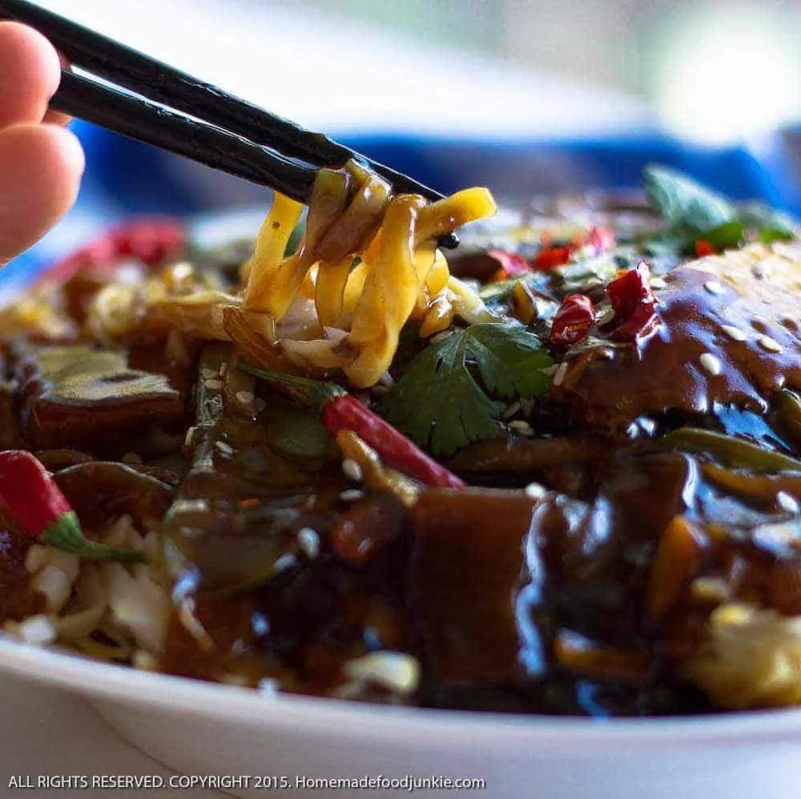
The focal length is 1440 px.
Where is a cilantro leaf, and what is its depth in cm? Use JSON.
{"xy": [465, 385], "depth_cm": 23.6}
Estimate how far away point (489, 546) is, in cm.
21.1
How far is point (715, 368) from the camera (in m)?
0.23
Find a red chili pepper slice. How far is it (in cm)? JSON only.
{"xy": [361, 425], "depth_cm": 23.0}
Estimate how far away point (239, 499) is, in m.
0.23
